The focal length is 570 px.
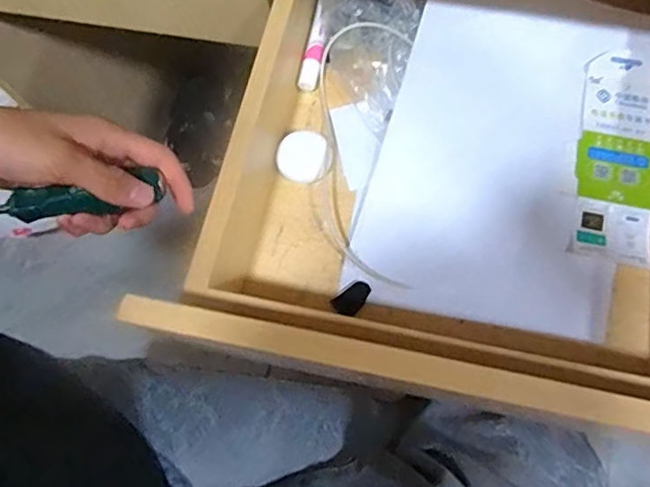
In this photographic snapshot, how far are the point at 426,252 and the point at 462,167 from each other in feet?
0.270

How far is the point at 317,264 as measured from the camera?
47.8 cm

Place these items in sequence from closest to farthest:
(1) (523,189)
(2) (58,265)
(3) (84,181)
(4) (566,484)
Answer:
1. (3) (84,181)
2. (4) (566,484)
3. (1) (523,189)
4. (2) (58,265)

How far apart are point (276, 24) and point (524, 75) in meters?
0.221

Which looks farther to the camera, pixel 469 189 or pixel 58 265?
pixel 58 265

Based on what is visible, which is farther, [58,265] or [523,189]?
[58,265]

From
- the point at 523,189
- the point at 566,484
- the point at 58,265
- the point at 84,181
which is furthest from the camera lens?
the point at 58,265

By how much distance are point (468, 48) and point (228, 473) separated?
1.372 feet

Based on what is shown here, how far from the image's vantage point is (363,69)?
51.4 centimetres

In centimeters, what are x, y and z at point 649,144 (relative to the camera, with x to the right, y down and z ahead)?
(27.4, -8.4, 46.0)

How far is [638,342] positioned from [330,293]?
241 mm

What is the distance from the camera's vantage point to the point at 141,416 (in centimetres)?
49.2

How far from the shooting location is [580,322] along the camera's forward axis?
1.429 ft

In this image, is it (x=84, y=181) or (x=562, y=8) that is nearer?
(x=84, y=181)

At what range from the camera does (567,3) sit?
0.487 meters

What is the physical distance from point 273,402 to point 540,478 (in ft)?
0.727

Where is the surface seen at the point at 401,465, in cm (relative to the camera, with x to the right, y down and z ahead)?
(5.9, 16.7, 44.5)

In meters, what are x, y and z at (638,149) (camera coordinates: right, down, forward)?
(0.264, -0.079, 0.459)

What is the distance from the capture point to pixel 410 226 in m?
0.477

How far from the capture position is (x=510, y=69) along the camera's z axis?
488mm

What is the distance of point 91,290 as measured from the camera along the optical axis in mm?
1107

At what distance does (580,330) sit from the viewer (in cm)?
43.3
